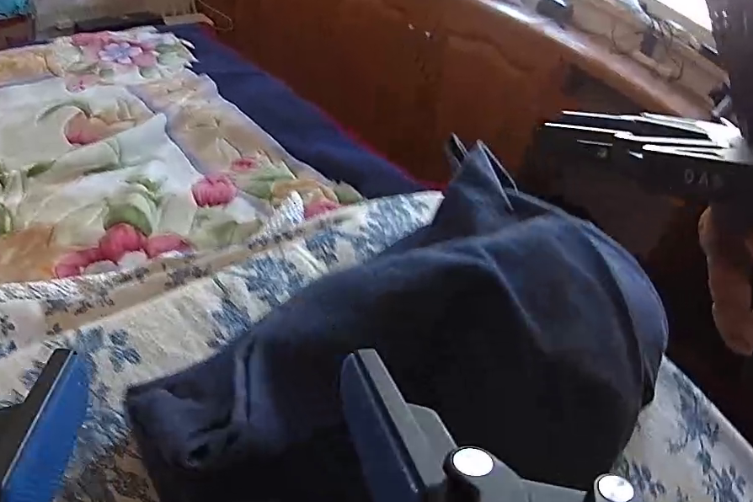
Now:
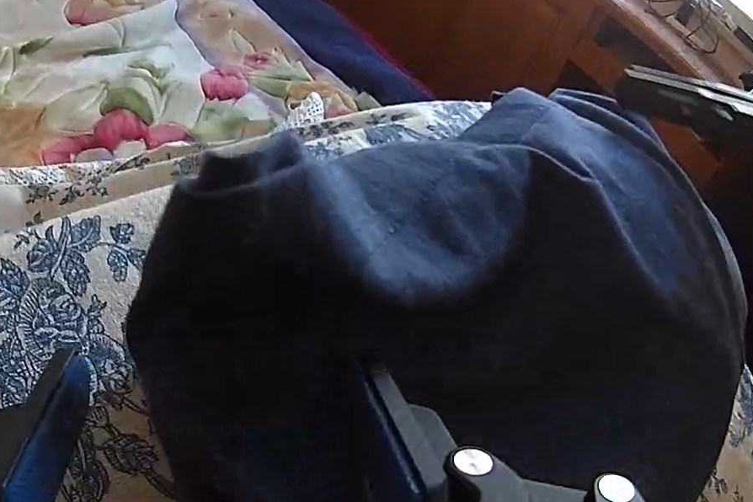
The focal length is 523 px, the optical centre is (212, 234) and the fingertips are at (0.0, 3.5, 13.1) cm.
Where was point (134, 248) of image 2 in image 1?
[128, 348]
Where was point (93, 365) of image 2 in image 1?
[103, 428]
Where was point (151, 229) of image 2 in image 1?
[142, 334]
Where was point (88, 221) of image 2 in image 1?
[95, 331]
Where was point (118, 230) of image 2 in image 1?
[116, 336]
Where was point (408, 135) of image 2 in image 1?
[343, 238]
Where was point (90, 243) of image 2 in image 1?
[96, 347]
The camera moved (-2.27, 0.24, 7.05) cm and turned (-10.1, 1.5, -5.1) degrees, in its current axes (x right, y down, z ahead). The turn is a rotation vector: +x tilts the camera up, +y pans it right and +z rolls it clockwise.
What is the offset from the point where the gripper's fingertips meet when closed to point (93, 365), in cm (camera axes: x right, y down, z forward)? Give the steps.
Match in image 1: (103, 428)
Lens distortion: too large to triangulate
Estimated depth ≈ 14.4 cm
Right of the camera ≈ -3.4 cm
Down from the camera ≈ 3.8 cm
From the fingertips = (right, down, depth) − fingertips = (-3.4, 3.8, 14.4) − (0.0, 3.5, 13.1) = (-3.4, 0.3, 1.3) cm
If I closed now, would that point be between the fingertips? maybe
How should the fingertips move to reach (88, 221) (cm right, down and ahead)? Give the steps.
Match in image 1: (95, 331)
Lens distortion: too large to triangulate
Estimated depth ≈ 17.7 cm
Right of the camera = (x − centre x) × depth / focal length = (88 − 212) × 17.7 / 523 = -4.2 cm
Down from the camera = (y − centre y) × depth / focal length = (221 − 234) × 17.7 / 523 = -0.4 cm
From the fingertips = (right, down, depth) − fingertips = (-4.2, -0.4, 17.7) − (0.0, 3.5, 13.1) = (-4.2, -3.9, 4.6) cm
If I closed now, would that point be between the fingertips? no
